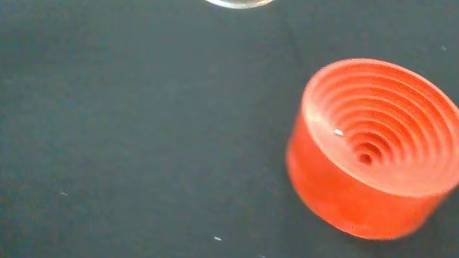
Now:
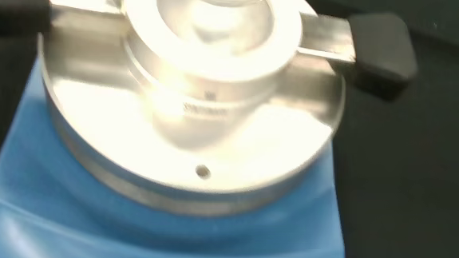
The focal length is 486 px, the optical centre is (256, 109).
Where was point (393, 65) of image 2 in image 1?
out of view
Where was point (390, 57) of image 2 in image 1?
out of view
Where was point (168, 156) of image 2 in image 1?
out of view
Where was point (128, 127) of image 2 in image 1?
out of view
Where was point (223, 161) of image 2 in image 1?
out of view
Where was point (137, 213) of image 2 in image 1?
out of view
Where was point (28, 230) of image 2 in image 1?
out of view
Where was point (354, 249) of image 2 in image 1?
out of view
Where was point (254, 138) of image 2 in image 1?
out of view
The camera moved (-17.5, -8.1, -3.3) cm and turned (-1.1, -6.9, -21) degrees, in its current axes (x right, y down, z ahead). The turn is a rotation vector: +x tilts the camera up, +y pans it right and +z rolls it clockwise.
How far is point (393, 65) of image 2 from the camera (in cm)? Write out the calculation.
Same point in image 1: out of view, so can't triangulate
Estimated depth ≈ 22.2 cm
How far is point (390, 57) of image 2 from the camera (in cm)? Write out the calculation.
Same point in image 1: out of view, so can't triangulate
Estimated depth ≈ 22.4 cm
